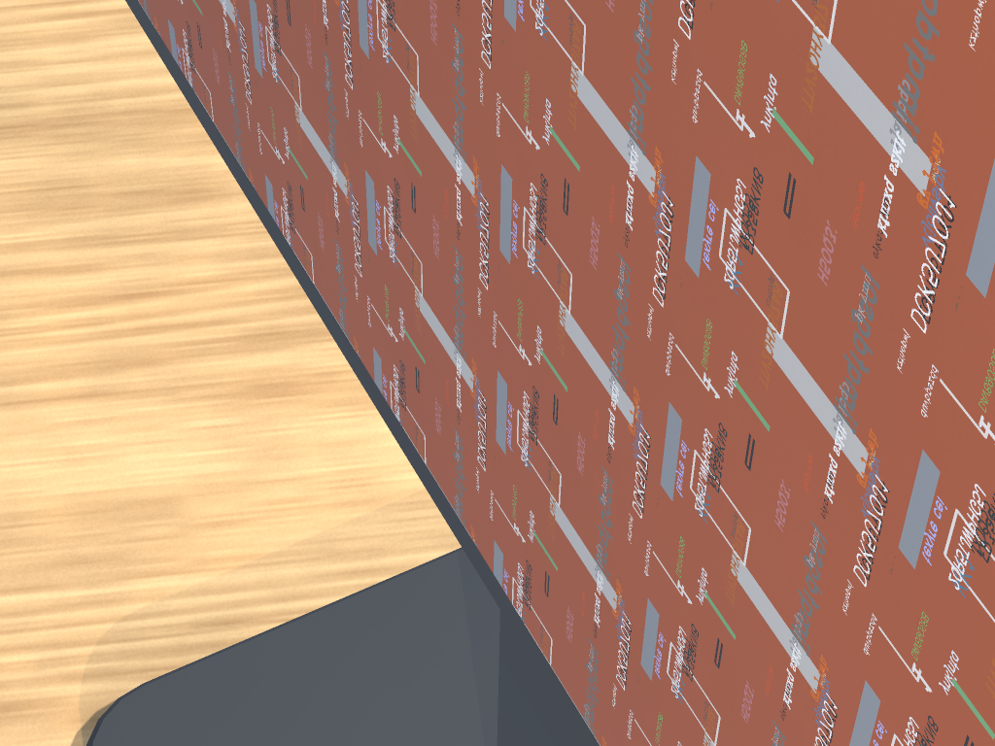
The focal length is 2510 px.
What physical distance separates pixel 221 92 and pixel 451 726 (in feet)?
0.62

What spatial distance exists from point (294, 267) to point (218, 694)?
0.14m

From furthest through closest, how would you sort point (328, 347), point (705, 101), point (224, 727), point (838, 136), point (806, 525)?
point (328, 347), point (224, 727), point (806, 525), point (705, 101), point (838, 136)

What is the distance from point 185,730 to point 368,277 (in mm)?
190

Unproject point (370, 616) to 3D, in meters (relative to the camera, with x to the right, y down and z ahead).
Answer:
(-0.035, 0.067, 0.694)

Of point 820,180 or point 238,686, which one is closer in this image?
point 820,180

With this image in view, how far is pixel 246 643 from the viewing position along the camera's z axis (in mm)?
688

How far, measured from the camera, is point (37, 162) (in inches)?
31.89

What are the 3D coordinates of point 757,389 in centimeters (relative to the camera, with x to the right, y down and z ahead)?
(3.8, 0.2, 36.3)

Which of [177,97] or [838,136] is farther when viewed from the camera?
[177,97]

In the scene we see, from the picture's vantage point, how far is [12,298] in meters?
0.78

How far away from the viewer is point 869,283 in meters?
0.32

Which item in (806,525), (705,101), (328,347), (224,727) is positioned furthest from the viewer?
(328,347)

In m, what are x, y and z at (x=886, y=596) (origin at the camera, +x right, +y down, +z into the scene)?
(0.054, 0.031, 0.349)

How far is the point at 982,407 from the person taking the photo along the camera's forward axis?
302mm

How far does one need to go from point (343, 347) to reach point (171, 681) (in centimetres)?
14.8

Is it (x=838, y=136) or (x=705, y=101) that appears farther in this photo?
(x=705, y=101)

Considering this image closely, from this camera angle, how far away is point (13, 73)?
0.83 metres

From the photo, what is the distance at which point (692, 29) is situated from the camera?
0.34 metres

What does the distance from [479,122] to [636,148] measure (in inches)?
2.56

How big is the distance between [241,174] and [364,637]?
150 mm

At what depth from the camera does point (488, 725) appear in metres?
0.67

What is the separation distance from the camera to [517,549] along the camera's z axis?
1.660 ft
